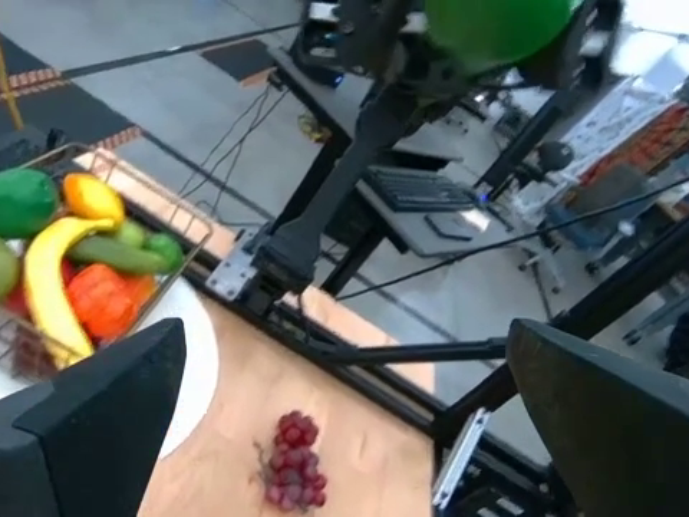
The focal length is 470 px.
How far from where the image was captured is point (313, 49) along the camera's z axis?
0.927 feet

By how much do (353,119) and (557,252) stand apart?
426.1 cm

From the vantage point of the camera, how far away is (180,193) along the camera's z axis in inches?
90.23

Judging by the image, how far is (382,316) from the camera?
257.4 centimetres

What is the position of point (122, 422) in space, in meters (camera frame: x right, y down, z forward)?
(-0.037, 0.028, 0.075)

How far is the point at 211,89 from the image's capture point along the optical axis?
3.398m

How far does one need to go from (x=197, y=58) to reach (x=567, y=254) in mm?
4046

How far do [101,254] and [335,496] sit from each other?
40.9cm

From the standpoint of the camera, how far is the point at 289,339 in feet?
2.345

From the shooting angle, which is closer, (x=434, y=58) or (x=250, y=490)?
(x=434, y=58)

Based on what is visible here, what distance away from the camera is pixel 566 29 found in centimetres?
24.4

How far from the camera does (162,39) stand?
11.771 feet

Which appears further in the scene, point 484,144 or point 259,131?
point 484,144

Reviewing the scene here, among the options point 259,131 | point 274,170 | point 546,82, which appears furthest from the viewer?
point 259,131

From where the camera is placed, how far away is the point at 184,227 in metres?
0.769

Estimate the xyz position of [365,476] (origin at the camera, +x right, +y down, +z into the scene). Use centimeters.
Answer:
(2.7, 29.5, 63.0)

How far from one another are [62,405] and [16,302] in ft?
1.565

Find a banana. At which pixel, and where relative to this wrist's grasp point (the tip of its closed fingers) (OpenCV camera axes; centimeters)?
[52, 289], offset (-28.6, 1.0, 31.9)
